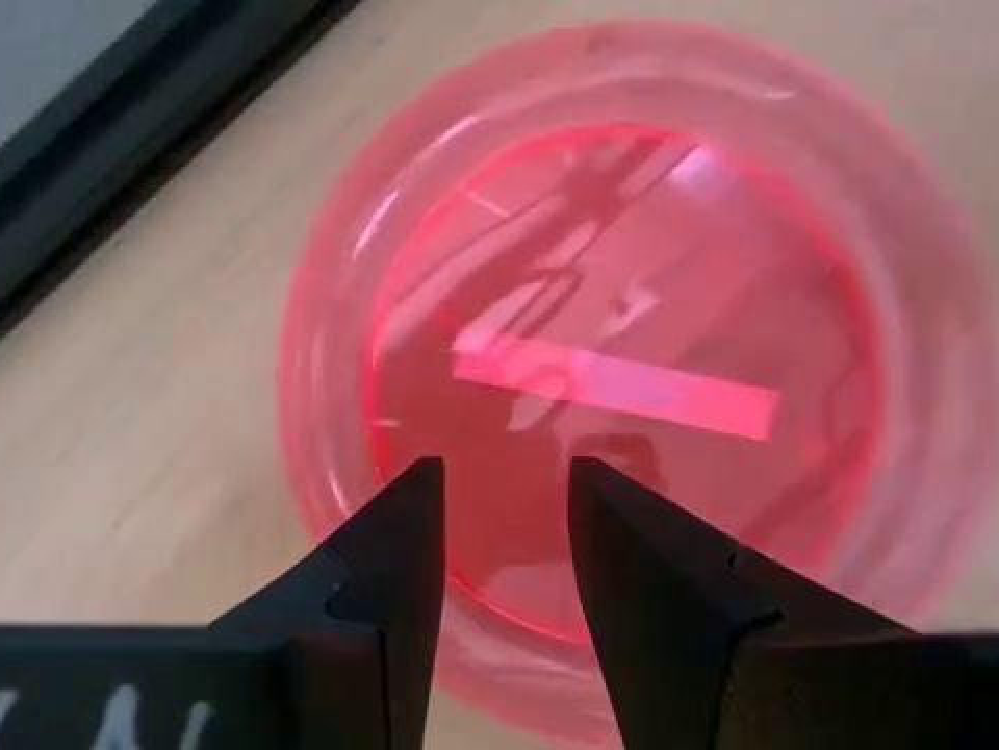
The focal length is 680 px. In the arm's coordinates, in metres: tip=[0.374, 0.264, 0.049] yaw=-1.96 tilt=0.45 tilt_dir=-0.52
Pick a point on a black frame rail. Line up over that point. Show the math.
Black frame rail: pixel (1, 230)
Where the gripper would land: (478, 483)
Gap right in the image ≈ -0.102 m
Gap up in the image ≈ 0.053 m
Image right, in the arm's axes = (cos(yaw), sin(yaw)) = (cos(-1.96), sin(-1.96)) = (-0.379, -0.925)
Image up, in the arm's axes = (-sin(yaw), cos(yaw)) = (0.925, -0.379)
Move = gap right × image right + gap up × image up = -0.102 × (-0.379, -0.925) + 0.053 × (0.925, -0.379) = (0.088, 0.074) m
Target = tip + move = (0.374, 0.264) + (0.088, 0.074) = (0.462, 0.338) m
Length of the move = √(0.088² + 0.074²) = 0.115 m
Lined up before the move (within 0.02 m)? 0.115 ≥ 0.02, so no
